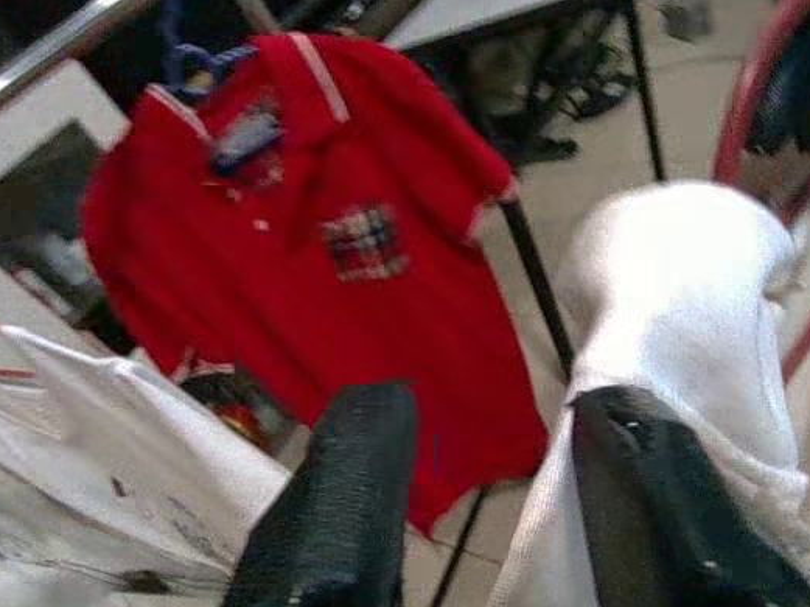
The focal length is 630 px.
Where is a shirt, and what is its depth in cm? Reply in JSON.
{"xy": [325, 270], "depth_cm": 70.9}
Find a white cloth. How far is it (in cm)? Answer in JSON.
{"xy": [80, 483], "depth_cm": 55.3}
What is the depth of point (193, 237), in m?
0.63
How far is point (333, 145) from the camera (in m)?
0.63
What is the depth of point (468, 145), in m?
0.65
